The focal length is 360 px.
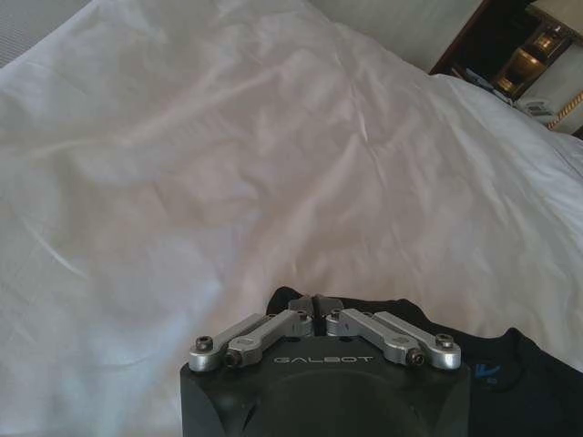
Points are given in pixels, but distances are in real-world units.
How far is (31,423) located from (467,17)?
12.584ft

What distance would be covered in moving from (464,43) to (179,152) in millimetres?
3464

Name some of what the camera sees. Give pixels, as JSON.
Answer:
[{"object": "black cloth", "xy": [510, 365]}]

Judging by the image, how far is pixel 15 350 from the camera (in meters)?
0.18

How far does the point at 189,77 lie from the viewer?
1.635 feet

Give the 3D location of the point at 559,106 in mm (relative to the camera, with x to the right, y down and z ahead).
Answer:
(1580, -692, 2099)

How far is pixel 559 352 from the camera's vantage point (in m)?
0.49

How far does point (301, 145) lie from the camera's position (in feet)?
1.69

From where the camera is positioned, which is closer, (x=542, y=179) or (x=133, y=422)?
(x=133, y=422)

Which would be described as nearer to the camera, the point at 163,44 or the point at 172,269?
the point at 172,269

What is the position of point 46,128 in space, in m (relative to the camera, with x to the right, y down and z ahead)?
(-0.209, -0.081, 0.305)

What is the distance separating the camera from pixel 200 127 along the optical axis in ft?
1.39

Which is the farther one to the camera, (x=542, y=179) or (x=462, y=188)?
(x=542, y=179)

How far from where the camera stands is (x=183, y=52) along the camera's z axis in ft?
1.78

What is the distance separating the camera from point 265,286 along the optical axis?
0.31 metres

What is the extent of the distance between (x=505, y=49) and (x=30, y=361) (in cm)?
359.7

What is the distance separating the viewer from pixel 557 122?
6.813 feet

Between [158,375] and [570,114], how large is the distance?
2.56m
